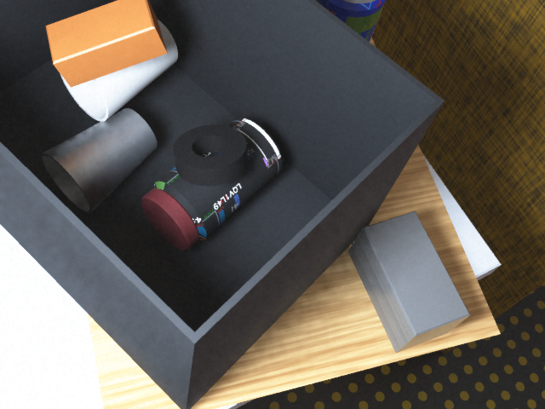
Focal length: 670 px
Looking at the block at x=407, y=281 and pixel x=407, y=388, what sits nearer the lens is the block at x=407, y=281.
Relative to the camera, the cup at x=100, y=158 sits at a depth of 0.609 meters.
The estimated depth of the jar at x=211, y=204 from the camera is 0.605 meters.
